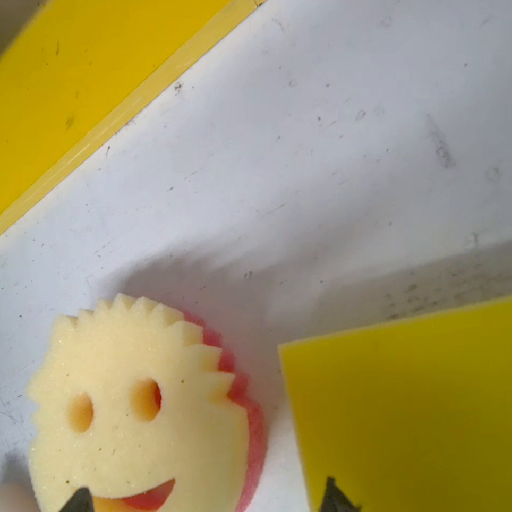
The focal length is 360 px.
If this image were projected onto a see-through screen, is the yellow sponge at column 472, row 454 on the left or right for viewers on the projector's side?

right

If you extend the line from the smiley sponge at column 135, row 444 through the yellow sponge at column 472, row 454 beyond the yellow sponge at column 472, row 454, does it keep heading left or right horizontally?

right

